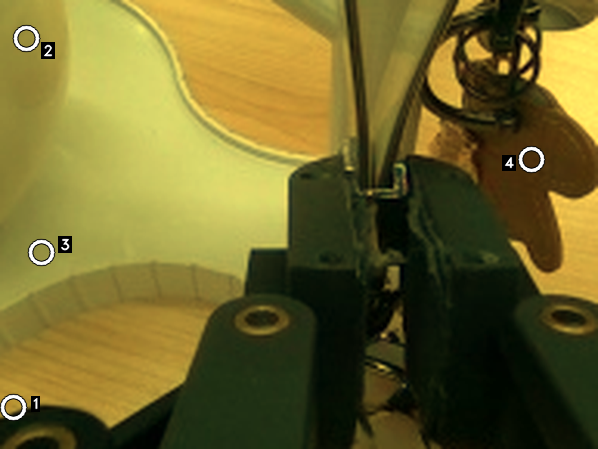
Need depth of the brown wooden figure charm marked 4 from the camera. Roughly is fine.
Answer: roughly 13 cm
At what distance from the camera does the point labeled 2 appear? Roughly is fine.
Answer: roughly 14 cm
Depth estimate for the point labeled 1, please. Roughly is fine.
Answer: roughly 17 cm
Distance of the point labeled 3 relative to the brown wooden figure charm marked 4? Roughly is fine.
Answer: roughly 12 cm
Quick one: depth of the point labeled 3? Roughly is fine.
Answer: roughly 18 cm
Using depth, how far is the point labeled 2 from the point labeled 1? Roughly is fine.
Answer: roughly 9 cm
